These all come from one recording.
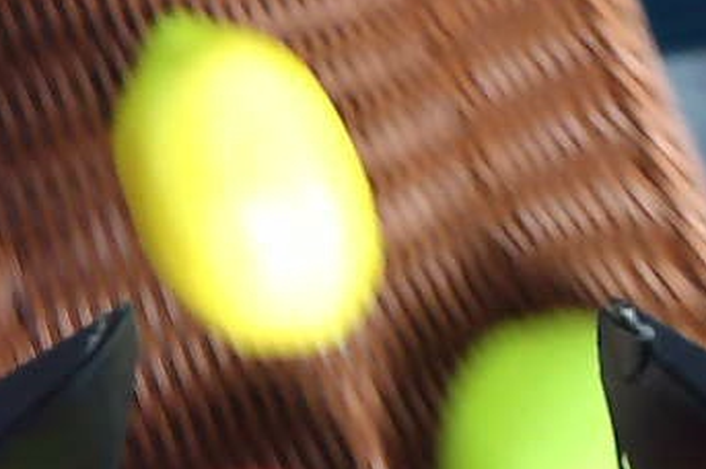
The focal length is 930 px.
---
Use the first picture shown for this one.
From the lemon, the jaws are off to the right as seen in the photo.
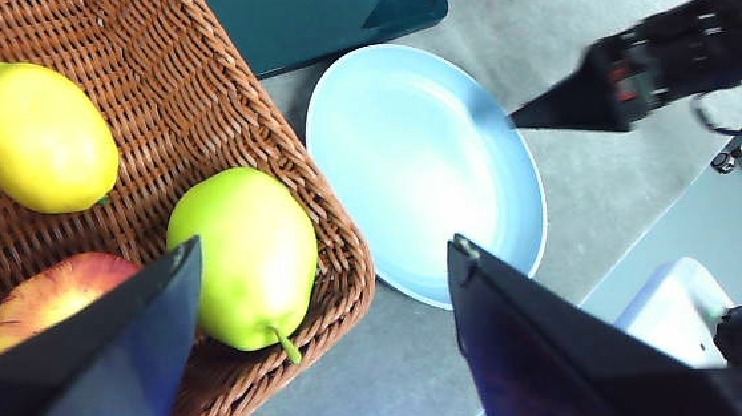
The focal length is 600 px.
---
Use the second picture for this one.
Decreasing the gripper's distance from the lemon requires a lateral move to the left.
